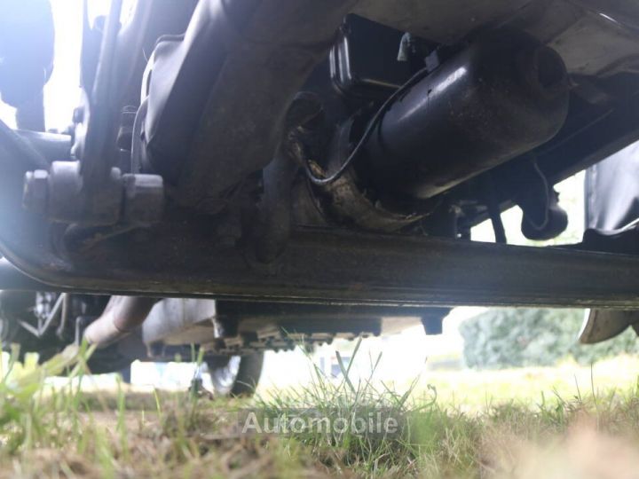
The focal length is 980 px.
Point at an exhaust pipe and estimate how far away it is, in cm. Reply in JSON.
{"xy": [119, 319], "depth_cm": 220.8}
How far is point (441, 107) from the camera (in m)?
1.606
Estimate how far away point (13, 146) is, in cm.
151.0
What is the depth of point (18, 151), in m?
1.516
